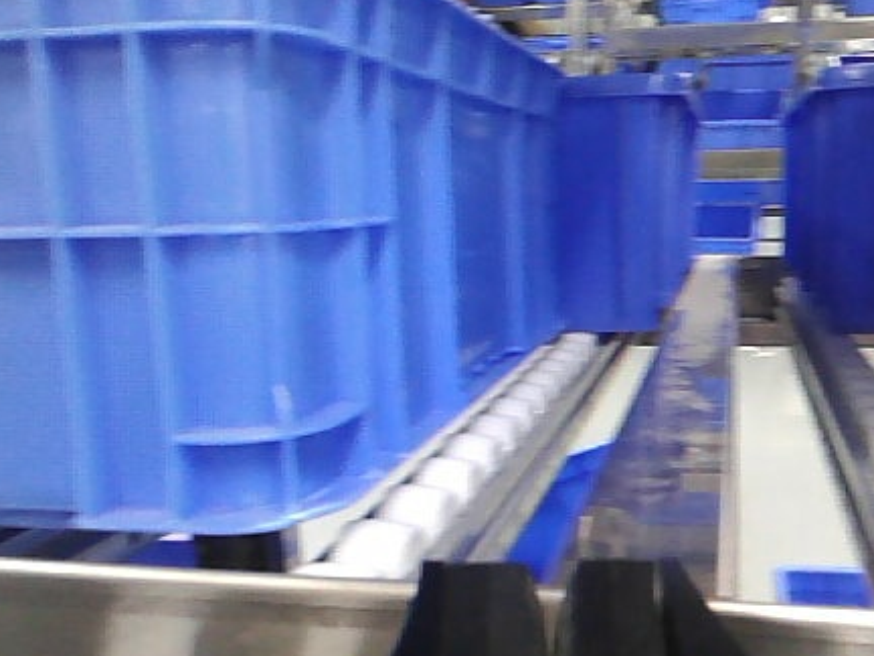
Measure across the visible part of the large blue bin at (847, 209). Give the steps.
Real span ≈ 17.4 cm
Edge pixels: (840, 328), (857, 64)
Apparent span = √((857 - 840)² + (328 - 64)²) = 265 px
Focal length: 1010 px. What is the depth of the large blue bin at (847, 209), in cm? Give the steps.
Distance = focal length · real span / apparent span = 1010 · 17.4 / 265 = 66.3 cm
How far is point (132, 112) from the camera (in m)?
0.261
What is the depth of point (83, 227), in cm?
26.8
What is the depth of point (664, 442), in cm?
31.8
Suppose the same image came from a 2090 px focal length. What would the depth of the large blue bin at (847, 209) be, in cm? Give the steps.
Distance = focal length · real span / apparent span = 2090 · 17.4 / 265 = 137.2 cm
